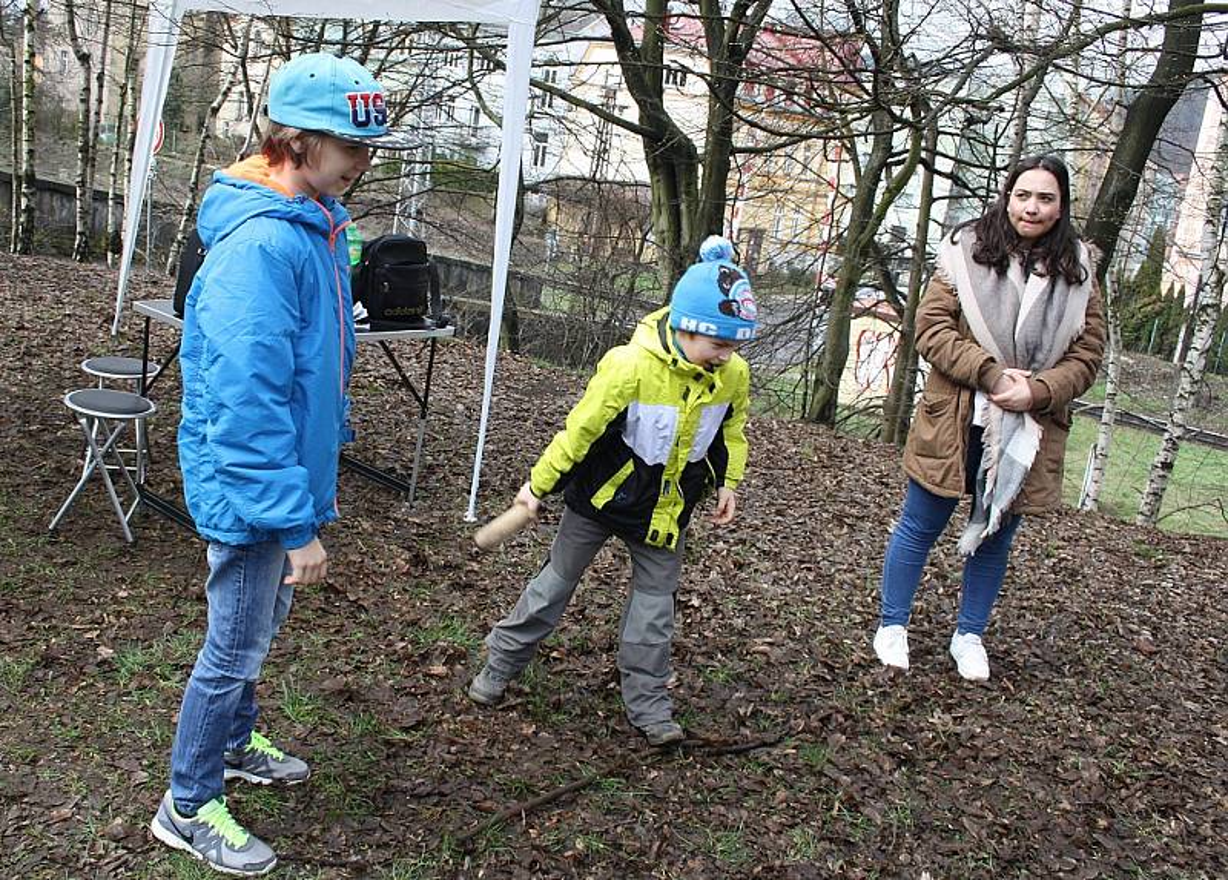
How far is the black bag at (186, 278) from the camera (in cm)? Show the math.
Edge pixels: (197, 232), (174, 315)
Actual size ≈ 32.9 cm
Size in pixels = √((197 - 174)² + (315 - 232)²) = 86 px
Focal length ≈ 1080 px
Depth = focal length · actual size / size in pixels = 1080 · 32.9 / 86 = 413.2 cm
